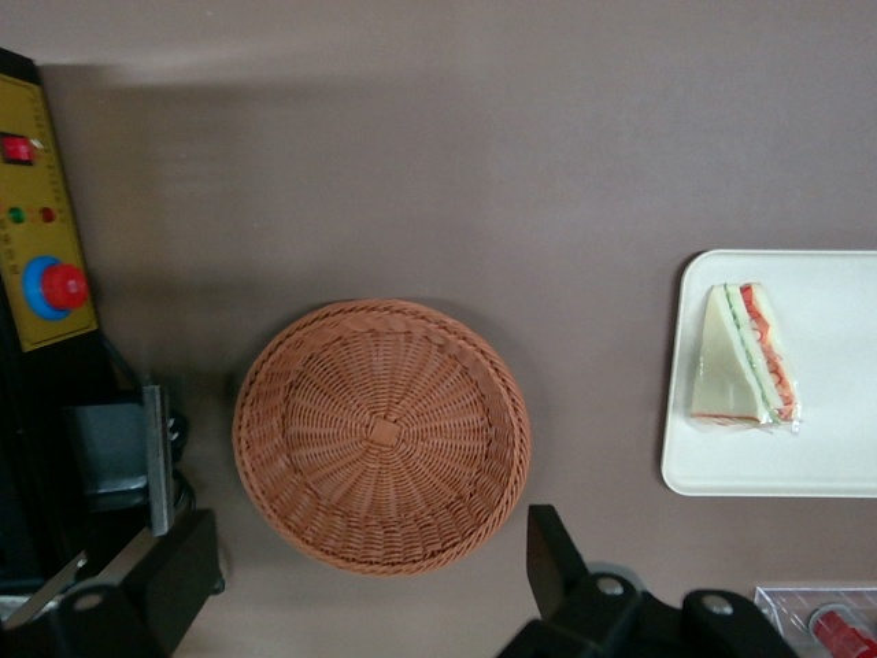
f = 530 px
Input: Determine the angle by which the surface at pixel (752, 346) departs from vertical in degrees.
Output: 68
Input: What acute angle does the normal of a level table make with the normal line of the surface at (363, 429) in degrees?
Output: 4
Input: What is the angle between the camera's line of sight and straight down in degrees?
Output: 13
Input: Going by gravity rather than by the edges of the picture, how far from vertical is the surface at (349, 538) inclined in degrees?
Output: 37
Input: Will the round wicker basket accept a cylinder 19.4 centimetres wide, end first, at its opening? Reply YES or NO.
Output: YES
